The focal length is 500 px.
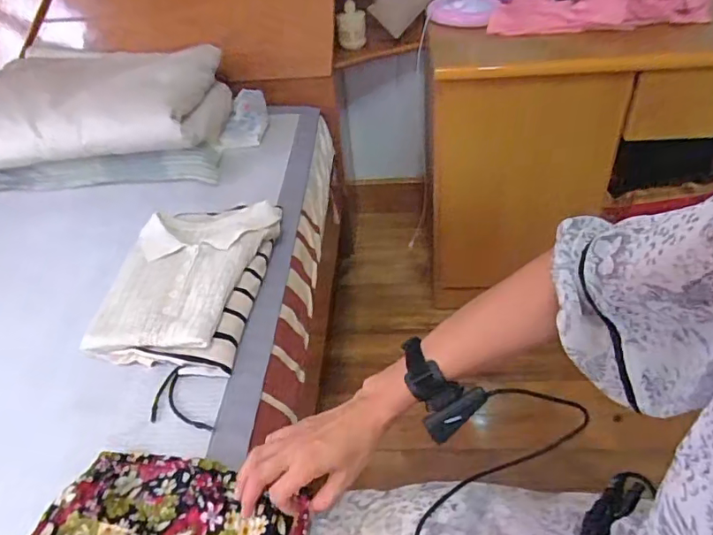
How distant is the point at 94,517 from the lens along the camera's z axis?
0.546 meters

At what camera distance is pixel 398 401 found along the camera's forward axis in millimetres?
511

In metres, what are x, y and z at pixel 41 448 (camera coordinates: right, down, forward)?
(-0.392, 0.226, 0.656)

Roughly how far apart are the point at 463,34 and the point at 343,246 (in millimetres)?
753

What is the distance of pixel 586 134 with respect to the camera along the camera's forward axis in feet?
3.638

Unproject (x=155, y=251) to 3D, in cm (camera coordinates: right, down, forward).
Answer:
(-32.1, -2.6, 82.6)

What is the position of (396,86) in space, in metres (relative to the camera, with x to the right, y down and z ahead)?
(0.116, -0.517, 1.423)

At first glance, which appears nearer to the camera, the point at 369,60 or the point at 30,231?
the point at 30,231

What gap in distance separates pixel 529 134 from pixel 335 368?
2.414ft

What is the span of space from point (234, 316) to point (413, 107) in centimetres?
101.2

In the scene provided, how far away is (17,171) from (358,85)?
81.4 centimetres

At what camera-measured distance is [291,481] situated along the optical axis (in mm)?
500

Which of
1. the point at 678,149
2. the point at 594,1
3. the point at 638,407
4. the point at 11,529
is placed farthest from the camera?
the point at 678,149

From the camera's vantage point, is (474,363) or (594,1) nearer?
(474,363)

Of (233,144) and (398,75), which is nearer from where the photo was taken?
(233,144)

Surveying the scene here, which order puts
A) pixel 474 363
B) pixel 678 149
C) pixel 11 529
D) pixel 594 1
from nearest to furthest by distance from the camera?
pixel 474 363
pixel 11 529
pixel 594 1
pixel 678 149

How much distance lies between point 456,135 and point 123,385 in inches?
32.73

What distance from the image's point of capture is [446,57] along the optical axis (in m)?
1.110

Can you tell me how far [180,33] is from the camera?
1.355m

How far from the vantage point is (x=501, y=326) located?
1.562 feet

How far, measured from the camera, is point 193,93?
107.9 centimetres

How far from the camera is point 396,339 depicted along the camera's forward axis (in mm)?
1356
